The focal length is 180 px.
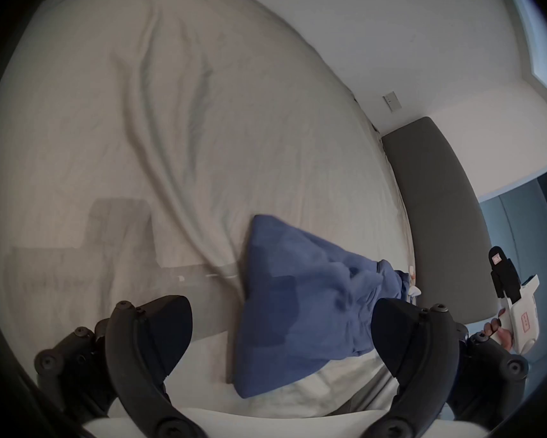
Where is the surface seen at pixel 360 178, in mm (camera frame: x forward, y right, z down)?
(445, 234, -108)

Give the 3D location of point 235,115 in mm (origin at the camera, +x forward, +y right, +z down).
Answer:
(192, -47, -123)

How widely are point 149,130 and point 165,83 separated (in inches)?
2.74

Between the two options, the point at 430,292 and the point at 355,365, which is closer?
the point at 355,365

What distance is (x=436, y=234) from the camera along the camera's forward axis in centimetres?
75.2

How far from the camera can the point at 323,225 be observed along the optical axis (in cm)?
25.3

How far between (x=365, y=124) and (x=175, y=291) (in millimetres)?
1212

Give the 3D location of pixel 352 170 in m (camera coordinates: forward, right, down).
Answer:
(0.414, 0.195, -0.119)

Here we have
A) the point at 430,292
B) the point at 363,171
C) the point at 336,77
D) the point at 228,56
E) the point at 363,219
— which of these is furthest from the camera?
the point at 336,77

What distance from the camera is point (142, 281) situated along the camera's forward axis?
94mm

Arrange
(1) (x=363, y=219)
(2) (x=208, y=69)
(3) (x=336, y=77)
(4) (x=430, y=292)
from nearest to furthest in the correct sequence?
(2) (x=208, y=69) < (1) (x=363, y=219) < (4) (x=430, y=292) < (3) (x=336, y=77)

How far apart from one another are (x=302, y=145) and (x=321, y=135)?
0.336ft

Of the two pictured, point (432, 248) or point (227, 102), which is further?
point (432, 248)

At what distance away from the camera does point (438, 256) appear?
2.322 ft

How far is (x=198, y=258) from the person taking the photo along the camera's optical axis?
0.13 m

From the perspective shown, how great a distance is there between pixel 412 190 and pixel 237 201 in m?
1.25

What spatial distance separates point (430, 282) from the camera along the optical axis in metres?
0.70

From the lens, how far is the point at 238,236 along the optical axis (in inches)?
6.17

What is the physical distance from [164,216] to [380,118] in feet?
5.38

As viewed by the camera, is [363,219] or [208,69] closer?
[208,69]

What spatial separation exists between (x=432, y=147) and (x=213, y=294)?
150.4 centimetres

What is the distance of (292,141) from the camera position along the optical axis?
25.9 centimetres

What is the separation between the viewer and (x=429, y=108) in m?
0.92
